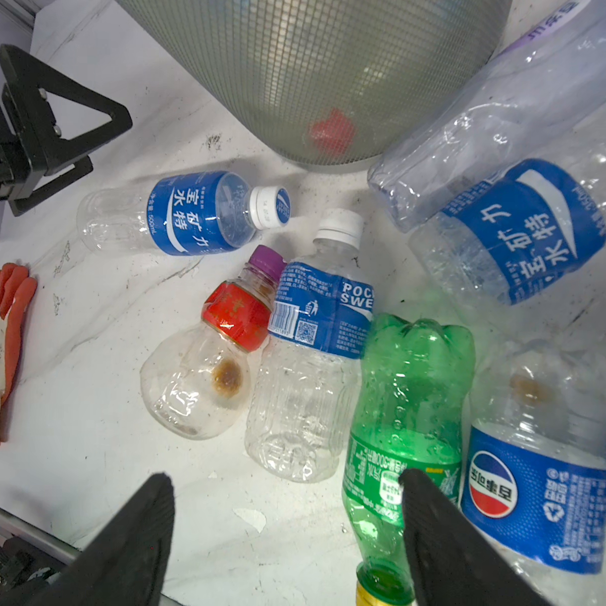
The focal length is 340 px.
1. Suppose a lens blur is added that grows stronger with distance from the camera. Which of the blue-labelled bottle @ (539, 472) or the white cap @ (340, 226) would be less blurred?
the blue-labelled bottle
2. If the robot pushed the white cap @ (340, 226) sideways toward the blue-labelled bottle @ (539, 472), would it push to the left or right, as seen by the camera?
right
3. Would a right-to-left scan of this photo reach the blue-labelled bottle @ (539, 472) before the white cap @ (340, 226)?
yes
4. If this photo were flipped upside down, would the blue-labelled bottle @ (539, 472) appear above the white cap @ (340, 226)?
yes
5. If you swept your eyes down from the top edge of the picture, which of the white cap @ (340, 226) or the blue-labelled bottle @ (539, 472) would you come to first?
the white cap
